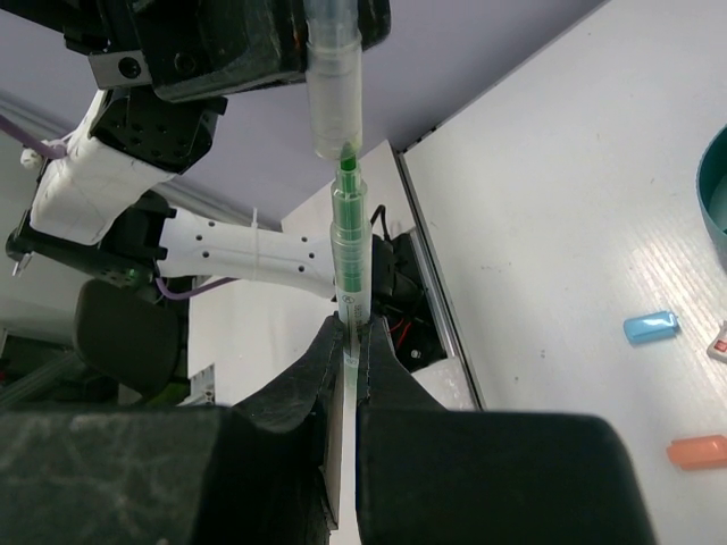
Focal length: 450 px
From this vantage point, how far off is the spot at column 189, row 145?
Around 26.1 cm.
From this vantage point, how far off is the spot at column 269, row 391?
Around 8.5 cm.
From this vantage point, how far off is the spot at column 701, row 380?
Around 39.1 cm.
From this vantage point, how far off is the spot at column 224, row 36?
Around 10.4 cm.
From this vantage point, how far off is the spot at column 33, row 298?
Around 240.3 cm.
